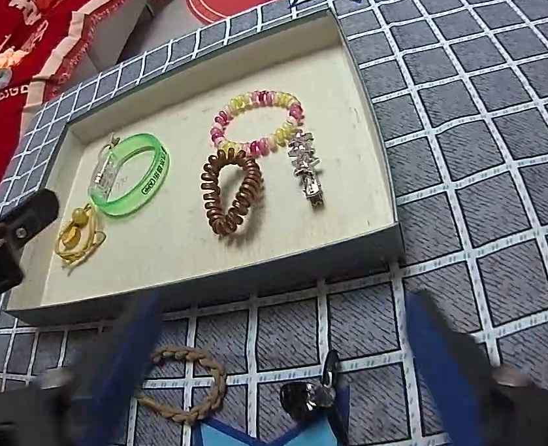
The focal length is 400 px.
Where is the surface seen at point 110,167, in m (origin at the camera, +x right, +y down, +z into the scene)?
(-0.141, -0.046, 0.323)

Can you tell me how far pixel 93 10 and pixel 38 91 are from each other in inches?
21.88

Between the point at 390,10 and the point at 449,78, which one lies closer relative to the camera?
the point at 449,78

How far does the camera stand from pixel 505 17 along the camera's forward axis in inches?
9.91

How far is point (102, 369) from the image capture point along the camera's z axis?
8.0cm

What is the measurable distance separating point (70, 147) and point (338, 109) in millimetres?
269

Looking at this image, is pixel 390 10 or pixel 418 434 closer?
pixel 418 434

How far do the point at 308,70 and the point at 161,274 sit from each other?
0.621ft

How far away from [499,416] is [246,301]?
166 mm

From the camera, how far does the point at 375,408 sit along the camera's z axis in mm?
164

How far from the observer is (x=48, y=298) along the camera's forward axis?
28.6 centimetres

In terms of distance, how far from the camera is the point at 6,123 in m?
0.94

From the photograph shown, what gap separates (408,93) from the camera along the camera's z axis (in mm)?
251

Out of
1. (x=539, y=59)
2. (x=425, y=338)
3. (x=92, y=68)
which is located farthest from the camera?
(x=92, y=68)

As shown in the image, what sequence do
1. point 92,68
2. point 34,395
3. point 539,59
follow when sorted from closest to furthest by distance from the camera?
point 34,395 < point 539,59 < point 92,68

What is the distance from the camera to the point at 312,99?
282mm

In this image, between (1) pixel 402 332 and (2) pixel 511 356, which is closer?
(2) pixel 511 356

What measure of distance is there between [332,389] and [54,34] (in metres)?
1.56

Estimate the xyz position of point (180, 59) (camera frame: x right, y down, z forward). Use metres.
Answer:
(-0.105, -0.180, 0.413)

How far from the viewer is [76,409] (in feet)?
0.23

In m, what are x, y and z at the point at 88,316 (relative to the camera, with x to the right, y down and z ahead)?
(-0.124, 0.064, 0.245)

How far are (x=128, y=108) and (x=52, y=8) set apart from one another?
1781 millimetres

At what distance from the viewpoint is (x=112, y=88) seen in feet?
1.47
